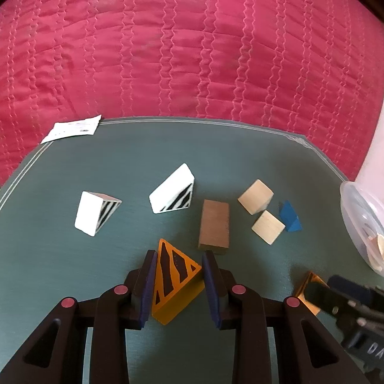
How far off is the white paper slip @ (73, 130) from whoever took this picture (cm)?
Measured from the camera, the white paper slip @ (73, 130) is 35.6 centimetres away.
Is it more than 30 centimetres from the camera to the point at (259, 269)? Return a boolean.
False
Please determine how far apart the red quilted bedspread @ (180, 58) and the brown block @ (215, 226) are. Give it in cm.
Between the red quilted bedspread @ (180, 58) and the brown block @ (215, 226), the distance is 42.1 centimetres.
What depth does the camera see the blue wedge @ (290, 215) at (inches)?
From the lens, the blue wedge @ (290, 215) is about 7.8 inches away.
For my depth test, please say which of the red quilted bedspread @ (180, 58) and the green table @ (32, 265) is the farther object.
Given the red quilted bedspread @ (180, 58) and the green table @ (32, 265), the farther one from the lens is the red quilted bedspread.
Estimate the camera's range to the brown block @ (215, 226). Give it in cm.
In this image, the depth of the brown block @ (215, 226) is roughly 17.7 centimetres.
